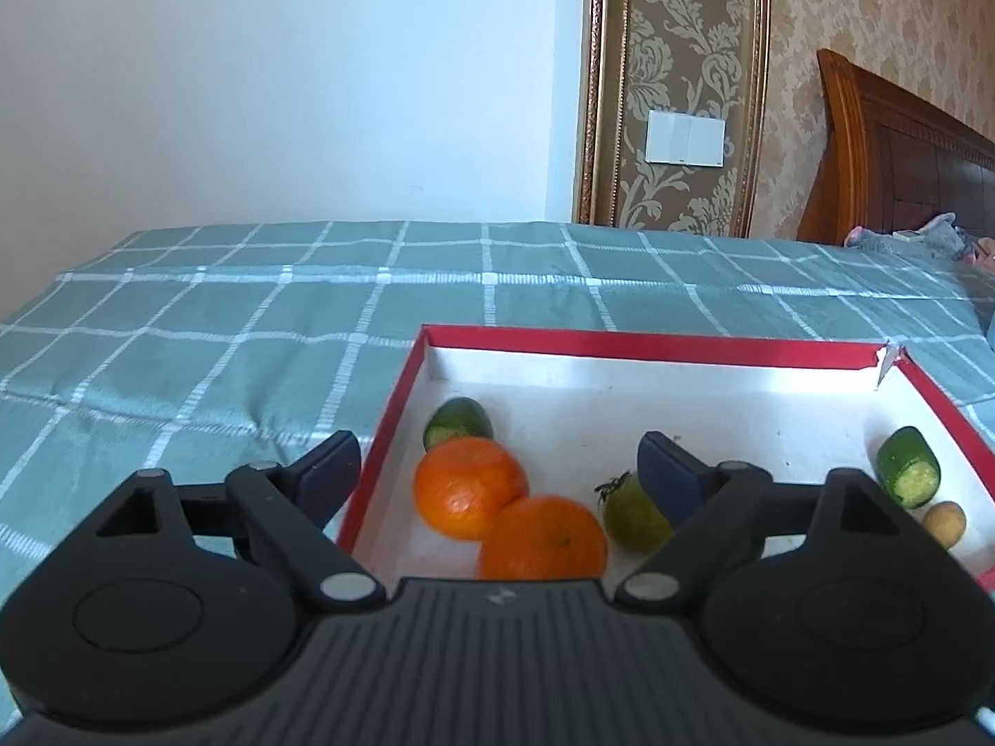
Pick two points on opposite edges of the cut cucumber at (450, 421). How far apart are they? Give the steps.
Real size ≈ 2.7 cm
Edge pixels: (426, 426), (486, 415)
Size in the image = sqrt((486 - 426)^2 + (426 - 415)^2) = 61 px
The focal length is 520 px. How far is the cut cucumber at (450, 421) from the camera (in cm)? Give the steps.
Distance from the camera = focal length * real size / size in the image = 520 * 2.7 / 61 = 23.0 cm
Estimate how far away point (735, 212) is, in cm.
92.2
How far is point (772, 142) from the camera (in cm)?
95.0
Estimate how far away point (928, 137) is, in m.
1.029
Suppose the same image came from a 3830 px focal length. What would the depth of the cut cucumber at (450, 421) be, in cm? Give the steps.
Distance from the camera = focal length * real size / size in the image = 3830 * 2.7 / 61 = 169.5 cm
